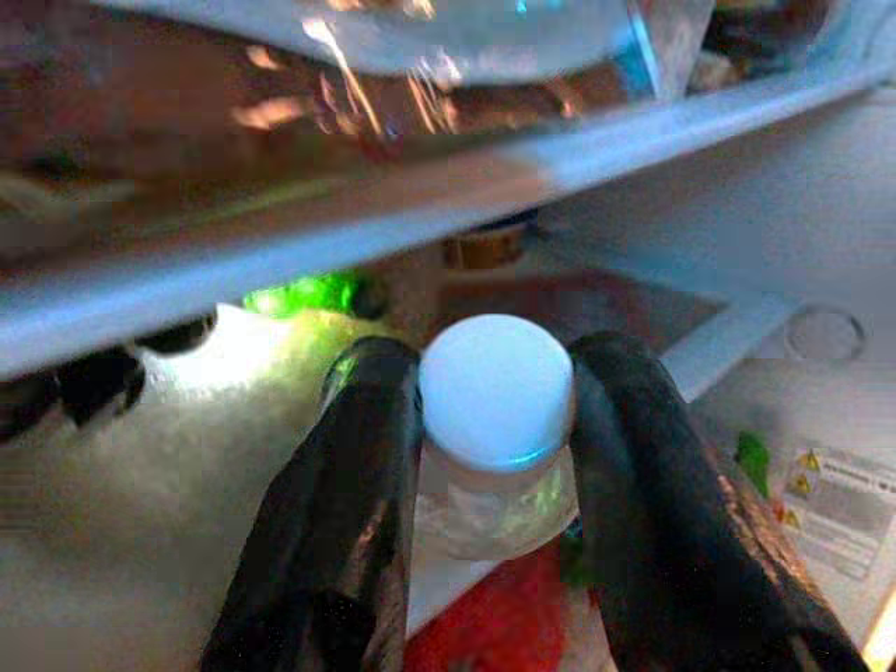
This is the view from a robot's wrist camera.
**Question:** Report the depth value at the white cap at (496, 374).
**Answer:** ~3.7 inches

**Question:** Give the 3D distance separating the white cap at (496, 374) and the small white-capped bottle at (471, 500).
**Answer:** ~1.1 inches

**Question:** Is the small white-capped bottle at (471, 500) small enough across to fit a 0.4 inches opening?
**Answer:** no

